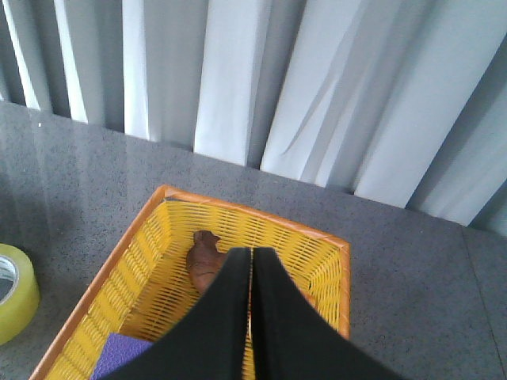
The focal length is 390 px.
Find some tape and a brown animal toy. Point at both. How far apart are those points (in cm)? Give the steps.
Tape: pixel (20, 302), depth ≈ 43.6 cm
Brown animal toy: pixel (204, 260), depth ≈ 51.9 cm
Difference in the image plane ≈ 19.7 cm
Depth difference = 51.9 − 43.6 = 8.3 cm
Distance = √(difference in the image plane² + depth difference²) = √(19.7² + 8.3²) = 21.4 cm
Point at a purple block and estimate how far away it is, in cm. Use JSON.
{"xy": [120, 348], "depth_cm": 38.4}
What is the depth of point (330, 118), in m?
0.639
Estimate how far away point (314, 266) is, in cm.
56.2
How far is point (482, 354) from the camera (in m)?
0.538
